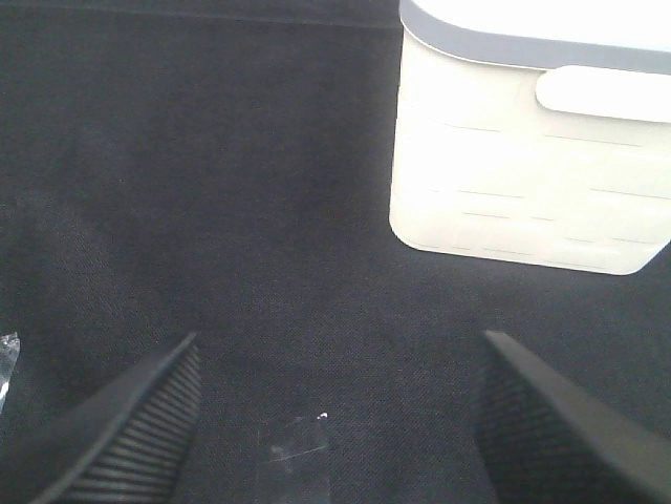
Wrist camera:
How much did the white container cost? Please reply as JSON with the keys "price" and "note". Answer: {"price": null, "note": "The photo doesn't show what the container cost, so I can't tell."}
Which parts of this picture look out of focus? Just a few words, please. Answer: The gripper fingers along the bottom edge.
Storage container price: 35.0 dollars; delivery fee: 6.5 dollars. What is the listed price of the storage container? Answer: The storage container is listed at 35.0 dollars.
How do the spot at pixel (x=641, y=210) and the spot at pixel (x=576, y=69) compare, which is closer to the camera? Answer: spot at pixel (x=576, y=69)
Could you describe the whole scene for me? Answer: A white plastic container with a grey band near its top sits at the upper right on a black cloth-like surface. Two dark, blurry gripper fingers reach in from the bottom, with a small clear, shiny item between them. Another shiny, see-through piece is partly visible at the left edge.
